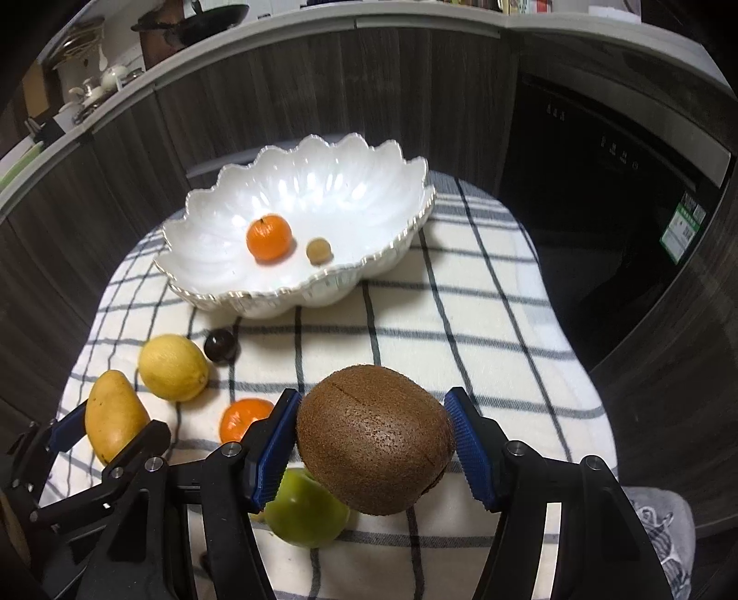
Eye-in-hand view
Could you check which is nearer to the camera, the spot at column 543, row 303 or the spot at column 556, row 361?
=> the spot at column 556, row 361
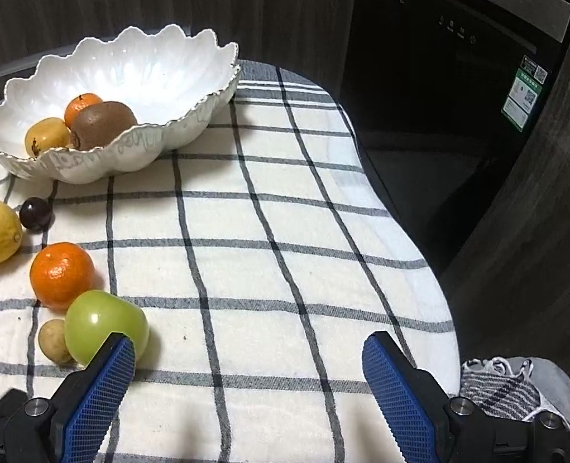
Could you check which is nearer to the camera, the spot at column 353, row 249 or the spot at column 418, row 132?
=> the spot at column 353, row 249
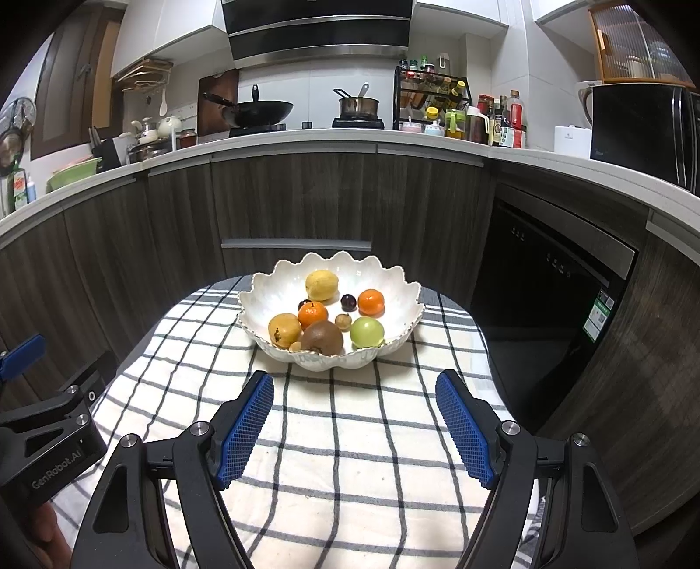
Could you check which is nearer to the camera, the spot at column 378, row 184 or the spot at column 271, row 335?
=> the spot at column 271, row 335
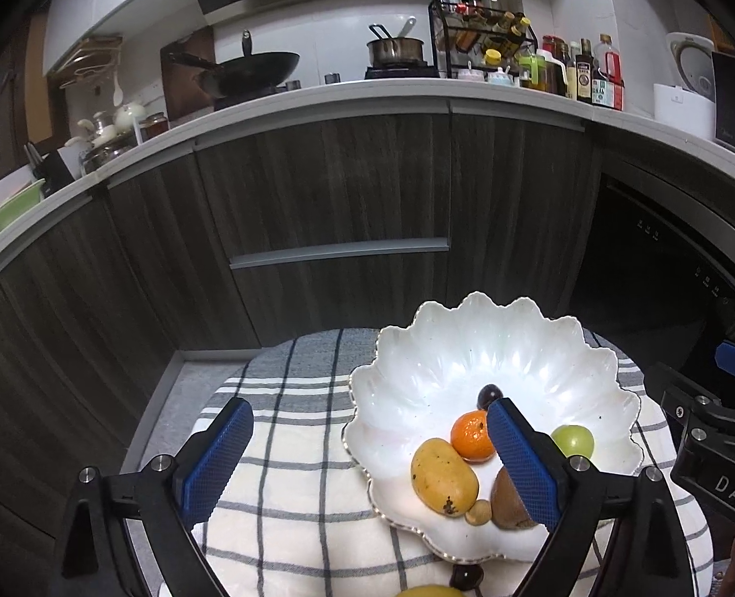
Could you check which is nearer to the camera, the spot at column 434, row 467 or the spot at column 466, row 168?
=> the spot at column 434, row 467
